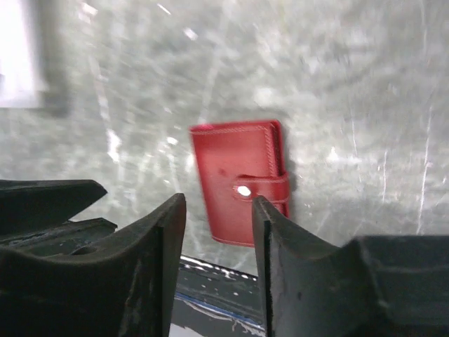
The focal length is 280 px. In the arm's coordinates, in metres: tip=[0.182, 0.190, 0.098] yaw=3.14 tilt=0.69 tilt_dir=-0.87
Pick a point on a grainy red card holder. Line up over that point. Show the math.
Grainy red card holder: at (239, 154)
Where the gripper would land: (268, 160)
Error right in the picture ≈ -0.023 m
Error up in the picture ≈ 0.000 m
Picture right, in the arm's axes = (cos(yaw), sin(yaw)) = (cos(3.14), sin(3.14)) = (-1.000, 0.002)
Picture up, in the arm's axes = (-sin(yaw), cos(yaw)) = (-0.002, -1.000)
Move = error right × picture right + error up × picture up = -0.023 × (-1.000, 0.002) + 0.000 × (-0.002, -1.000) = (0.023, 0.000) m
New position = tip + move = (0.182, 0.190) + (0.023, 0.000) = (0.205, 0.190) m
Distance to move = √(0.023² + 0.000²) = 0.023 m
Lined up before moving (within 0.02 m)? 0.023 ≥ 0.02, so no
